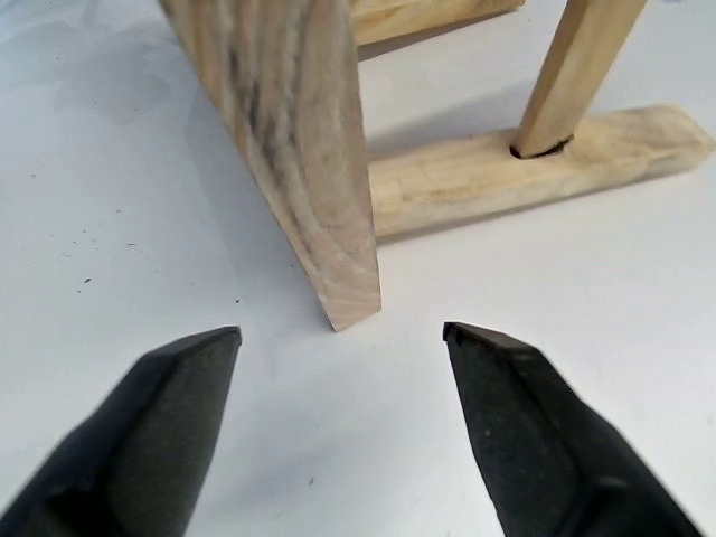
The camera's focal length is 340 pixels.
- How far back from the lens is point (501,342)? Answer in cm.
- 7.5 cm
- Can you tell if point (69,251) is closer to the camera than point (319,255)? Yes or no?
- no
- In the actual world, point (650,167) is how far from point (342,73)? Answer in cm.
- 19.8 cm
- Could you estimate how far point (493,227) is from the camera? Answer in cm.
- 18.4 cm
